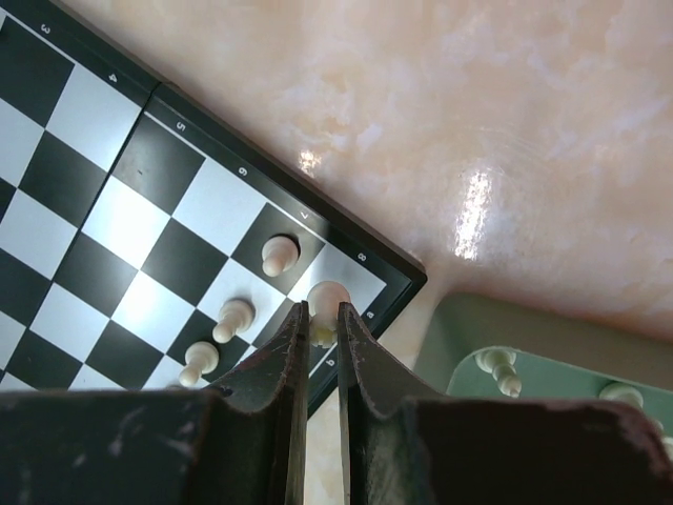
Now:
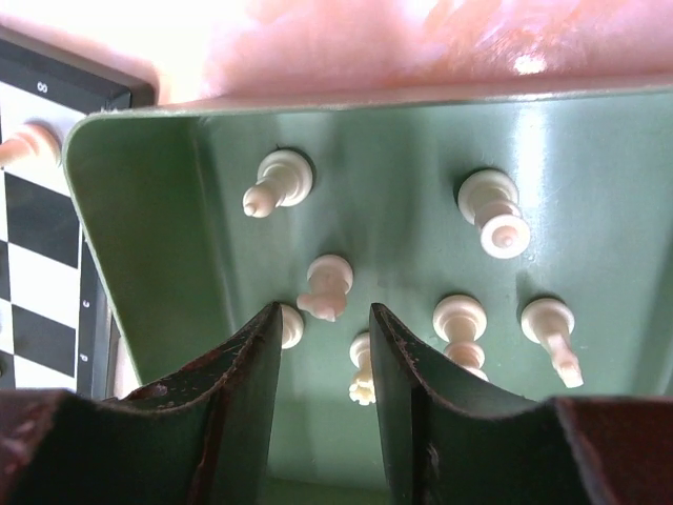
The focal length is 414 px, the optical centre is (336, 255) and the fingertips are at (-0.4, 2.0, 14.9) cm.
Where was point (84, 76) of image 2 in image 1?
[398, 259]
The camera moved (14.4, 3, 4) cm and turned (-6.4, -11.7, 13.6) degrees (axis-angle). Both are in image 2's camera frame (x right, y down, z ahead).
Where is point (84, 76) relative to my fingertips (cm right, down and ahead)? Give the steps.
In image 1: (398, 259)
Lens distortion: small
Without the rotation = (398, 259) rotated by (6.4, 11.7, -13.6) degrees = (482, 186)
Disparity in x = 482 - 84 = 398 px
Pixels from centre = 482 - 336 = 146 px
Depth = (focal length * move right - pixels from centre * move ahead) / disparity = (414 * 14.4 - 146 * 4) / 398 = (5961.6 - 584) / 398 = 5377.6 / 398 = 13.5 cm
Right of the camera ~ -8.3 cm
Down from the camera ~ -6.0 cm
From the fingertips = (right, down, depth) - fingertips = (-8.3, -6.0, 13.5) - (-0.4, 2.0, 14.9) = (-7.9, -8.0, -1.4) cm
Would closing now pinch that exact spot? no
